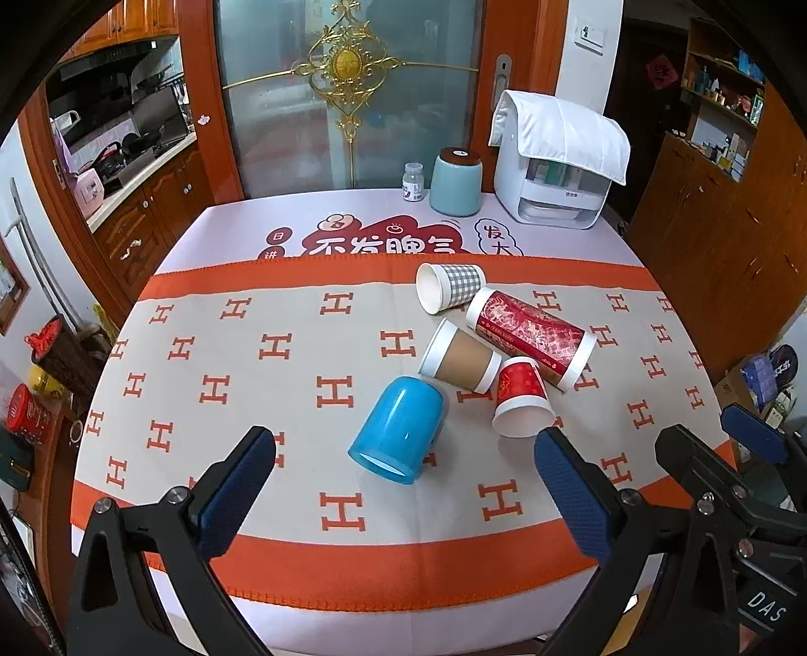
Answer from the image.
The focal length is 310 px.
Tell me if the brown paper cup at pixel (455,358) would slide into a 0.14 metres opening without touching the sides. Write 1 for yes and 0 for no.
1
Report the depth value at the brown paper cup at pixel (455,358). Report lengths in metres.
about 0.358 metres
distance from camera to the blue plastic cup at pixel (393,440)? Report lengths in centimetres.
about 29.5 centimetres
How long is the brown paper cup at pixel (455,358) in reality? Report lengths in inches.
about 3.4 inches
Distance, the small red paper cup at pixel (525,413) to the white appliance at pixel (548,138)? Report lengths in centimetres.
about 51.7 centimetres
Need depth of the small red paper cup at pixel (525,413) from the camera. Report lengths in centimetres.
about 33.2 centimetres
